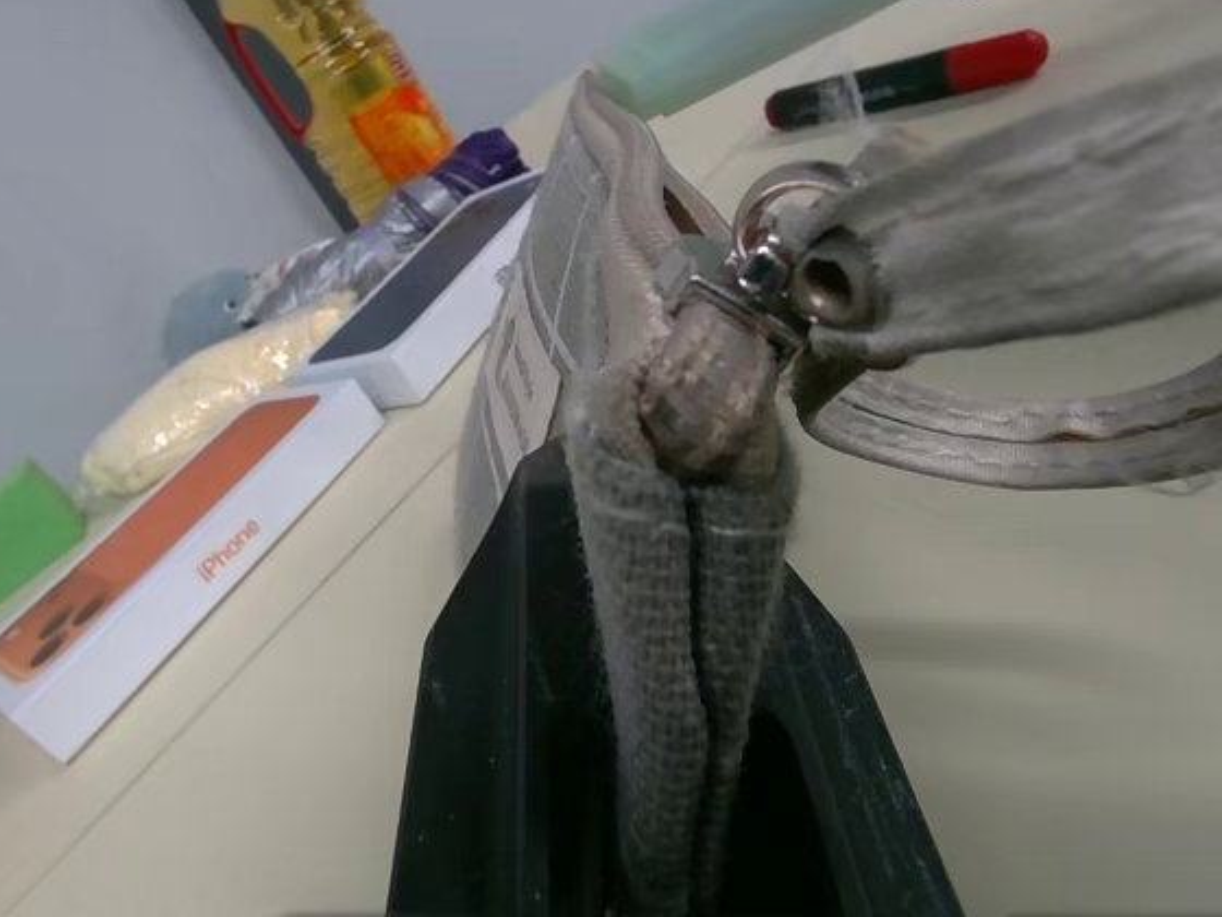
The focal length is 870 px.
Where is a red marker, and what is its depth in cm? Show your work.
Position in the image: (904, 79)
Edge pixels: (767, 115), (1048, 50)
Size in pixels = sqrt((1048 - 767)^2 + (115 - 50)^2) = 288 px
Real size ≈ 11.8 cm
Depth = focal length * real size / size in pixels = 870 * 11.8 / 288 = 35.6 cm
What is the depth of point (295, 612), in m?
0.28
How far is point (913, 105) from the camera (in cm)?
33.9
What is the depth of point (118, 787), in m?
0.25
